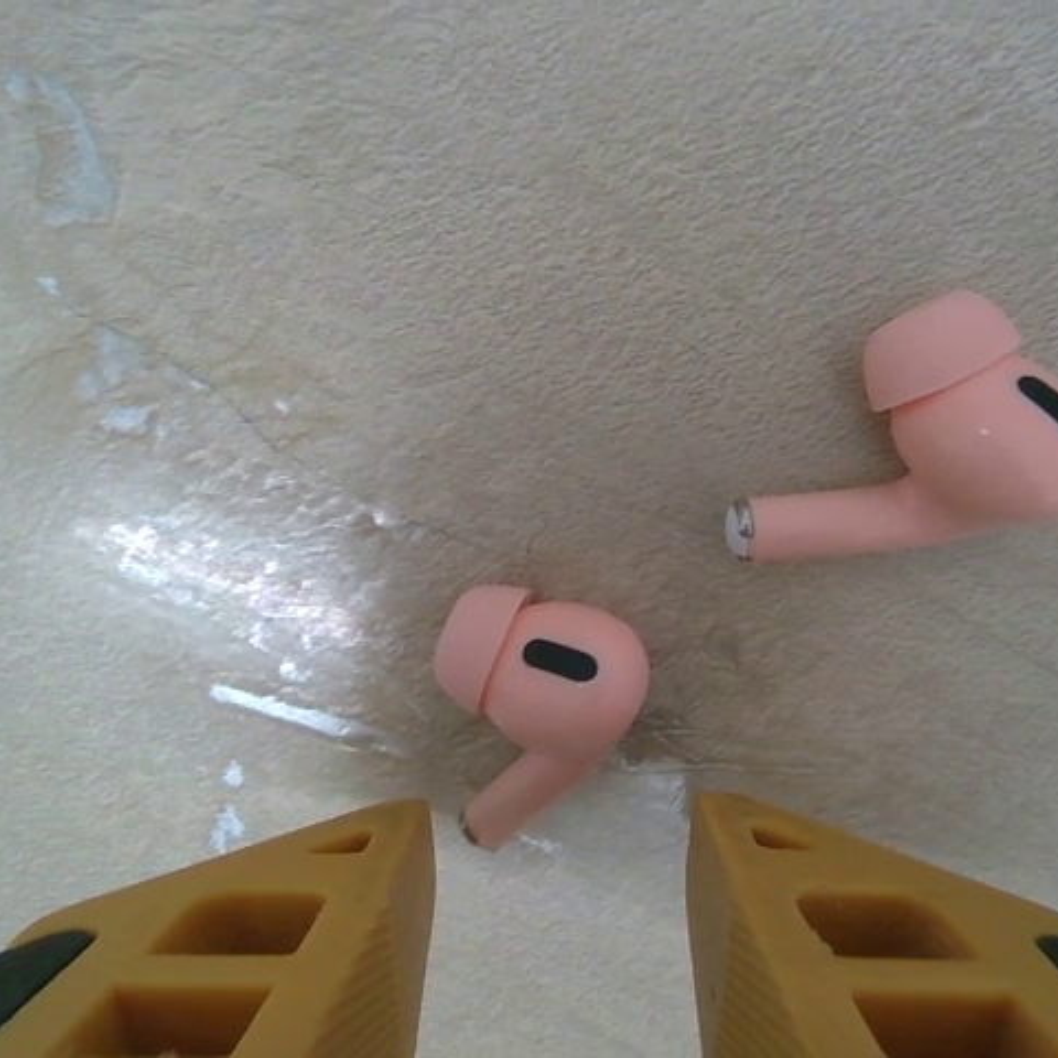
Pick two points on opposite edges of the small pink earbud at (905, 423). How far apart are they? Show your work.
True size ≈ 2.1 cm
Edges: (885, 325), (930, 543)
Apparent size = √((930 − 885)² + (543 − 325)²) = 223 px
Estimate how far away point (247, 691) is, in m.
0.101
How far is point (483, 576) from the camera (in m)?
0.094
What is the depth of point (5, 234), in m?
0.088
